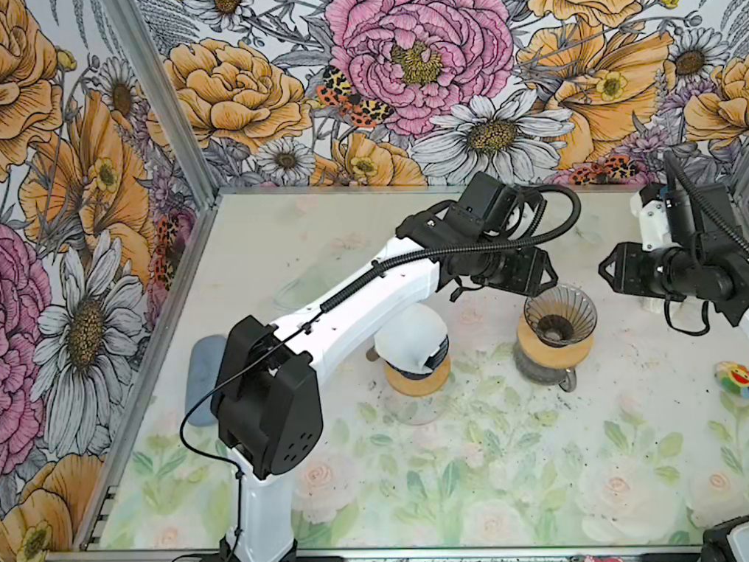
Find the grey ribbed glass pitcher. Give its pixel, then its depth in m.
(534, 371), 0.926 m
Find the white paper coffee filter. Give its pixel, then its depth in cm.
(419, 330), 80.7 cm
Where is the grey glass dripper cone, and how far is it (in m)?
(565, 316), 0.895 m
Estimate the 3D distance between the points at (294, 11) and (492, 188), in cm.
55.9
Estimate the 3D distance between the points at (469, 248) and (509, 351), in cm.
41.4
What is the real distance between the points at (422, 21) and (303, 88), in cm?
27.5
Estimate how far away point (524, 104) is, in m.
1.11
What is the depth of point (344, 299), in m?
0.54
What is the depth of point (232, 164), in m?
1.23
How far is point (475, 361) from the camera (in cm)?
97.7
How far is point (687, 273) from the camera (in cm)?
62.6
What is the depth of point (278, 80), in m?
1.07
